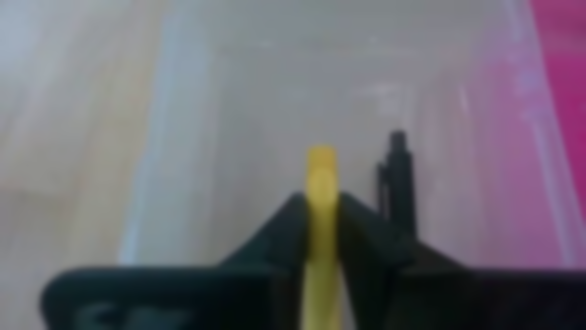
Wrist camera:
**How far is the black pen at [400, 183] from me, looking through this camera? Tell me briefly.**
Around 12.5cm.

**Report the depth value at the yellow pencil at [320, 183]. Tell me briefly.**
9.9cm or so.

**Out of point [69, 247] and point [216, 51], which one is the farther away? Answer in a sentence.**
The farther one is point [216, 51].

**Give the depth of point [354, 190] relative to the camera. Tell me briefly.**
Roughly 13.1cm from the viewpoint.

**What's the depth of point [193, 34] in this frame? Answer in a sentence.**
It's about 15.6cm away.

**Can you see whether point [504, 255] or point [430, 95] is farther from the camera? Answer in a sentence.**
I'd go with point [430, 95].

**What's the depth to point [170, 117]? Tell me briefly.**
Maybe 14.2cm.

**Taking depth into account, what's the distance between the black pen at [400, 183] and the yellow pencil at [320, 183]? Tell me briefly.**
Just about 4.4cm.

